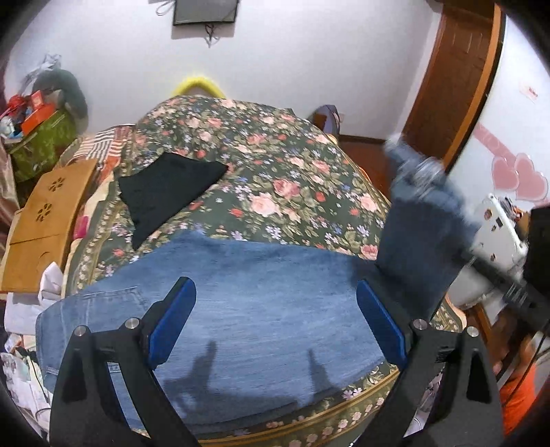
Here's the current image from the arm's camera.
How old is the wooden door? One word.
Unknown
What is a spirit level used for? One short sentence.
It shows whether a surface is level or upright.
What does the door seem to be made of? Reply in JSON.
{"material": "wood"}
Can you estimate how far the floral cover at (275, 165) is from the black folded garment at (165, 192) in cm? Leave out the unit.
26.7
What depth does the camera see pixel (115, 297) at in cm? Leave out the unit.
19.5
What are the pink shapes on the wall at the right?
They are pink hearts.
